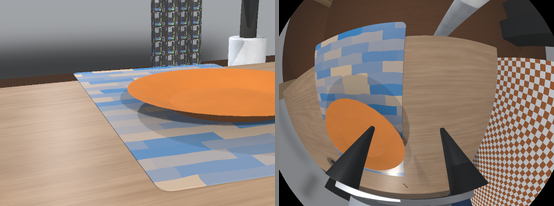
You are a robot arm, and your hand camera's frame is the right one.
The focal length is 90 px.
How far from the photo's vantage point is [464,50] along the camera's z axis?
144mm

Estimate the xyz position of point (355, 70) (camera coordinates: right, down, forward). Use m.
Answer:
(-0.120, -0.064, 0.154)

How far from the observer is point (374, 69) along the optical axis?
0.508ft

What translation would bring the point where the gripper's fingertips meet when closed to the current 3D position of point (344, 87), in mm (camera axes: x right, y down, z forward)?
(-145, -64, 59)

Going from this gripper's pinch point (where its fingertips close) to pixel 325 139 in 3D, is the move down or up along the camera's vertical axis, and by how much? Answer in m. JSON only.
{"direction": "down", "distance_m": 0.109}

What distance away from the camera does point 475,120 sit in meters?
0.196

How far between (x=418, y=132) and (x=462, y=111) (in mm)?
107

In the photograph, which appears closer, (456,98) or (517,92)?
(456,98)

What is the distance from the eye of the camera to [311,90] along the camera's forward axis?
161 millimetres

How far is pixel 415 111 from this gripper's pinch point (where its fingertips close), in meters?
0.082

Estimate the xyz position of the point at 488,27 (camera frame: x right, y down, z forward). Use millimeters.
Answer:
(945, -996, 697)

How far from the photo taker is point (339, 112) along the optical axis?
0.566ft

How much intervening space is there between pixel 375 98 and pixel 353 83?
0.059 meters

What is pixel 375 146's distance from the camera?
0.699 feet

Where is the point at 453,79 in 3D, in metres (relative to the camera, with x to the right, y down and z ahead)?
(0.070, -0.045, 0.164)

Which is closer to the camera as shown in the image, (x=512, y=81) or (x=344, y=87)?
(x=344, y=87)

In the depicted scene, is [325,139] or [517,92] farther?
[325,139]

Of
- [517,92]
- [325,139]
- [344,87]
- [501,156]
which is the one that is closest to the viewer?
[344,87]

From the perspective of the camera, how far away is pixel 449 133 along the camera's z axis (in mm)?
206

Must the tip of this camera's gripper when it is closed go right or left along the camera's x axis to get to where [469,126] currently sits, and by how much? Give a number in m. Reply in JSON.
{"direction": "right", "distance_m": 0.139}

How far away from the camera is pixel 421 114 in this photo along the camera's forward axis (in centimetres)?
18.8

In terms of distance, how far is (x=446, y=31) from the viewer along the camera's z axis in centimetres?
41.6

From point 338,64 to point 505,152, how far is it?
622mm

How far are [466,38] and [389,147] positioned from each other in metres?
1.193

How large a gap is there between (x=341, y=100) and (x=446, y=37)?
23.7 centimetres

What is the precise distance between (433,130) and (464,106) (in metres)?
0.085

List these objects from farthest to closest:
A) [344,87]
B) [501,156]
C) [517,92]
1. [501,156]
2. [517,92]
3. [344,87]
